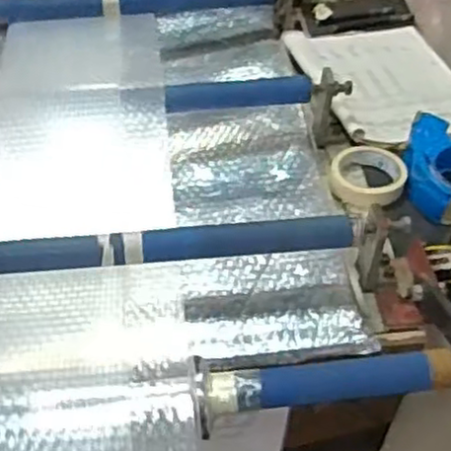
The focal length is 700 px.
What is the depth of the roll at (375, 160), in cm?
91.8
